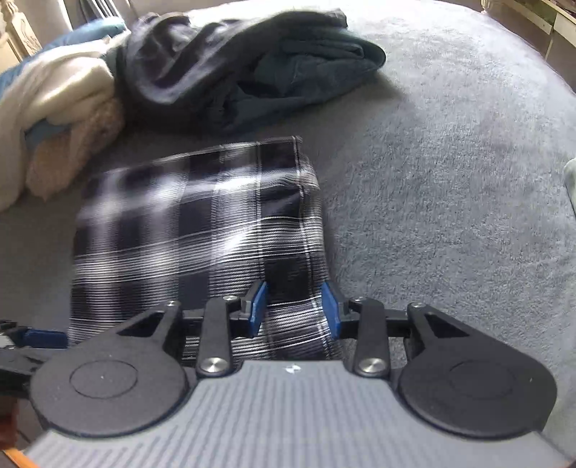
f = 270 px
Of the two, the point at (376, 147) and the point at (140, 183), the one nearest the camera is the point at (140, 183).
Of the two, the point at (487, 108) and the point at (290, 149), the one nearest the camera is the point at (290, 149).
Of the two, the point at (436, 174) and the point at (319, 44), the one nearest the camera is the point at (436, 174).
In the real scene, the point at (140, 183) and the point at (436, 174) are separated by 27.2 cm, point to point.
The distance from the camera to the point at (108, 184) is 21.6 cm.
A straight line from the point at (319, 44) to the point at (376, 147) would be 15.8 cm long.
